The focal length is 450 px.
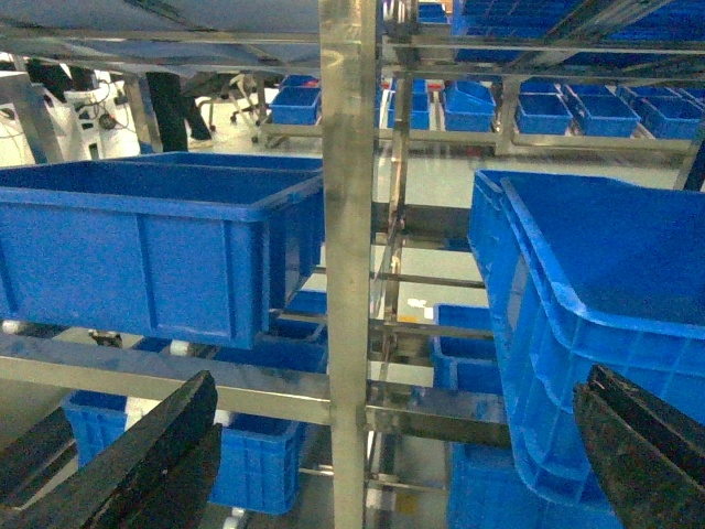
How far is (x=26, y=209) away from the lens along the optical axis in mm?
496

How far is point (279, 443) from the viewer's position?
713mm

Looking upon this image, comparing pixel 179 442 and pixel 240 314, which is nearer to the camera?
pixel 179 442

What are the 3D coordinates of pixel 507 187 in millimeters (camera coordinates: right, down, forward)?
(191, -116, 590)

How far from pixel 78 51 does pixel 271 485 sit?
31.74 inches

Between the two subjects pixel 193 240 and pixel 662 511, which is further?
pixel 193 240

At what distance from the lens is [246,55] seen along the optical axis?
705 mm

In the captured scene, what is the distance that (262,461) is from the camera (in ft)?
2.402

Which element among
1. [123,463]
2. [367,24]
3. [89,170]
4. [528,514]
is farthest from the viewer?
[89,170]

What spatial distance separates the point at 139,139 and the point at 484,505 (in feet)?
3.607

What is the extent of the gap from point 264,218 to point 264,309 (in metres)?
0.114

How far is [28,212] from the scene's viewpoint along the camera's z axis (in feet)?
1.629

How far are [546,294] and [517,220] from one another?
0.176 metres

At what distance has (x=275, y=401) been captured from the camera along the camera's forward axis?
0.469 metres

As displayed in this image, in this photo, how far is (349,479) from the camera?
1.698 feet

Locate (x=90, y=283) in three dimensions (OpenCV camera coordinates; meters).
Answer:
(-0.318, 0.010, 0.518)

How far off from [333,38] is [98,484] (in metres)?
0.298

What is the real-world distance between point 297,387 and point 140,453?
0.412 meters

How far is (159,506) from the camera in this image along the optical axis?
7.5 cm

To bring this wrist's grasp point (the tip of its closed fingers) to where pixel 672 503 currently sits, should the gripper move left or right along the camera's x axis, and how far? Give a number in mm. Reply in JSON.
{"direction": "right", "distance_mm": 44}

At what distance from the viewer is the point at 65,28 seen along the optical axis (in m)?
0.557

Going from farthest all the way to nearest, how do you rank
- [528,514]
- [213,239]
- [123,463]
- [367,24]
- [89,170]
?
1. [89,170]
2. [528,514]
3. [213,239]
4. [367,24]
5. [123,463]

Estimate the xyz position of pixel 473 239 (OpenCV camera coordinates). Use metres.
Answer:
(0.194, -0.063, 0.787)

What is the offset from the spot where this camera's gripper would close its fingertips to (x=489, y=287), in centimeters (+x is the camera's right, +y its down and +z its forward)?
(15.9, -0.7, 49.3)

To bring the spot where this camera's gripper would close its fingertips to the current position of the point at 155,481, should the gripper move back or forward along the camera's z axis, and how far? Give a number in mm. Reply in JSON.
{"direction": "back", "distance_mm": 26}

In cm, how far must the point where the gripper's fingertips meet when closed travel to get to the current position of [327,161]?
26.4

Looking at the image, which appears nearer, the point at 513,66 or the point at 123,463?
the point at 123,463
